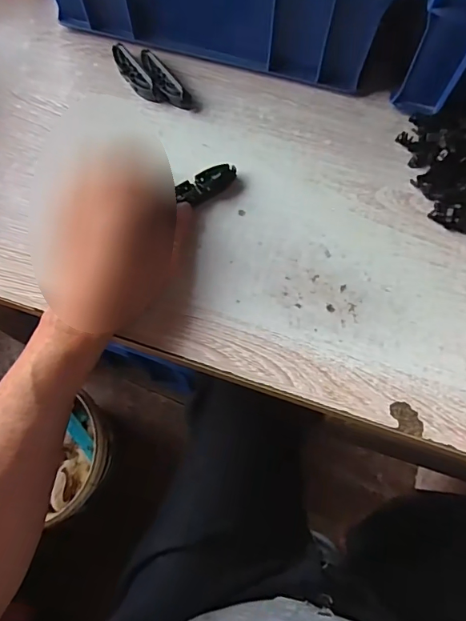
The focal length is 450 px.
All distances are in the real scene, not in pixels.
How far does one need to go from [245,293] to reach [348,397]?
0.113 metres

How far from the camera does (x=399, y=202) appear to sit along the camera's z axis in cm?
40.0

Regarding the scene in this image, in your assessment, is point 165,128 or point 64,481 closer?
point 165,128

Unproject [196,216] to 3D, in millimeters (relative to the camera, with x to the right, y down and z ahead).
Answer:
(-32, -82, 387)

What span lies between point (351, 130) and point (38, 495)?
0.406 m

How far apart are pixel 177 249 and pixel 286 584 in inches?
12.37

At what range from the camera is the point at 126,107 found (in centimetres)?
43.0

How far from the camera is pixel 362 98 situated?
0.439 meters

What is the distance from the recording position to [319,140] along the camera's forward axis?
1.381ft

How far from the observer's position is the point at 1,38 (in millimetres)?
470

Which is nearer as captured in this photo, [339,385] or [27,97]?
[339,385]

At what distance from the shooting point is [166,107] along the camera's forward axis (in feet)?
1.416

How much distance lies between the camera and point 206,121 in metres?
0.429

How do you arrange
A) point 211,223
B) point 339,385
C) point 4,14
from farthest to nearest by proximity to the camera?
point 4,14
point 211,223
point 339,385

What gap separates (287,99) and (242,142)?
6.8cm

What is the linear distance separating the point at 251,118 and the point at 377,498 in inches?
34.31

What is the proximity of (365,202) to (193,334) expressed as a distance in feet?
0.631

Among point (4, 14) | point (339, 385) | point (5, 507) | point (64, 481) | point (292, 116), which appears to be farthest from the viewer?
point (64, 481)

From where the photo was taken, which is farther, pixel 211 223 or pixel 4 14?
pixel 4 14

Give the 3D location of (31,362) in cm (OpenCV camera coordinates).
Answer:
(-14.0, 3.6, 30.8)

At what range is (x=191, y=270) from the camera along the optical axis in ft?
1.231

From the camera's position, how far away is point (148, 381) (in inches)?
42.72

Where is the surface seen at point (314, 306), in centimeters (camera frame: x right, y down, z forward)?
(6.6, -0.3, 37.0)
